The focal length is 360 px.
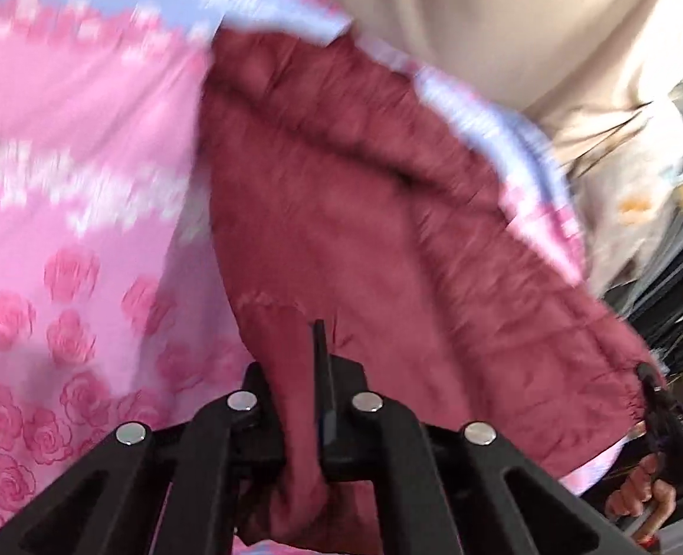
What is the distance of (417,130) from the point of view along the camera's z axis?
422 millimetres

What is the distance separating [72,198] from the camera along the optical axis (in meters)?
0.200

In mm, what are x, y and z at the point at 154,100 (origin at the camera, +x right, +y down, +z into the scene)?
(-188, -177, 305)

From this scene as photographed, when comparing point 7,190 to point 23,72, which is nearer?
point 7,190

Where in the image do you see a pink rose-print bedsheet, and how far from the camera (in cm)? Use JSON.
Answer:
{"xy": [12, 182], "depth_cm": 17.0}

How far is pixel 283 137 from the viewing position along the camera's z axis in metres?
0.307

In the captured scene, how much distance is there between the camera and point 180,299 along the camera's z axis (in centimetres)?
21.2

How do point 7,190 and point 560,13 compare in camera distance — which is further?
point 560,13

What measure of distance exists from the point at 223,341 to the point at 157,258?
0.071m

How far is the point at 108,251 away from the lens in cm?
19.9

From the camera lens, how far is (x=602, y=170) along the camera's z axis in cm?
75.8

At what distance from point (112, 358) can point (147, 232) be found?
0.311 ft

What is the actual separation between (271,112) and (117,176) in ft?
0.502

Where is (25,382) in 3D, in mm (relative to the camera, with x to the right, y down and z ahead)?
(-157, 60, 128)

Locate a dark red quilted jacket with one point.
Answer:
(366, 219)

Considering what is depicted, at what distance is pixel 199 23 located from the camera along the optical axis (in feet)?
1.331

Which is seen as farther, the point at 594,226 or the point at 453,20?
the point at 594,226

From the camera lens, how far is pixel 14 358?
13.0cm

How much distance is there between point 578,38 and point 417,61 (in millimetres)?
420
